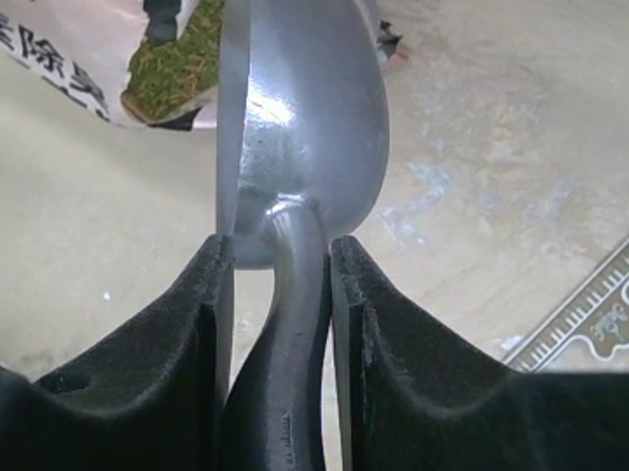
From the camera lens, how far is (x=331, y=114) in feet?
0.546

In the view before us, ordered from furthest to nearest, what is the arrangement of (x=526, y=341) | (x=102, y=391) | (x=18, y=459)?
(x=526, y=341) → (x=102, y=391) → (x=18, y=459)

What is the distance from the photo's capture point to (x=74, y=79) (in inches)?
11.29

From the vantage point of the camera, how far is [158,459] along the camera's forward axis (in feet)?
0.208

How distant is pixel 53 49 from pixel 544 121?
0.313 metres

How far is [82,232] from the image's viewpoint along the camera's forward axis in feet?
1.698

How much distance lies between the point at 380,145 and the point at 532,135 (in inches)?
12.12

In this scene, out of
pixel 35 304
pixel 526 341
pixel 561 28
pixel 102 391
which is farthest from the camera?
pixel 35 304

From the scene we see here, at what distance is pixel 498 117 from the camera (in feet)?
1.491

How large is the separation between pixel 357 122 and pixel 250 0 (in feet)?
0.132

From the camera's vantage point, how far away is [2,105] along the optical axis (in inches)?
19.95

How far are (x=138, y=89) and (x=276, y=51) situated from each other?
0.369 ft

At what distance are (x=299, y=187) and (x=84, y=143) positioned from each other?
0.382m

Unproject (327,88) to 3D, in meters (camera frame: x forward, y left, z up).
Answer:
(0.167, -0.003, 0.036)

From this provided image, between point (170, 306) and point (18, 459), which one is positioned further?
point (170, 306)

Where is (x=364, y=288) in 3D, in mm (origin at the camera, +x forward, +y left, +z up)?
(110, -8, -8)

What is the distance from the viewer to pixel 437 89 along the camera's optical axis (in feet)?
1.498

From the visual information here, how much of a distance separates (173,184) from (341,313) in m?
0.397

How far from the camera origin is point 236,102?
0.544 ft

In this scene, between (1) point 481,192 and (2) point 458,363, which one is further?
(1) point 481,192

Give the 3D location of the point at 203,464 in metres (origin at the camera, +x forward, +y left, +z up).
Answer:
(0.094, 0.015, -0.031)

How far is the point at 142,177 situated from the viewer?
501mm
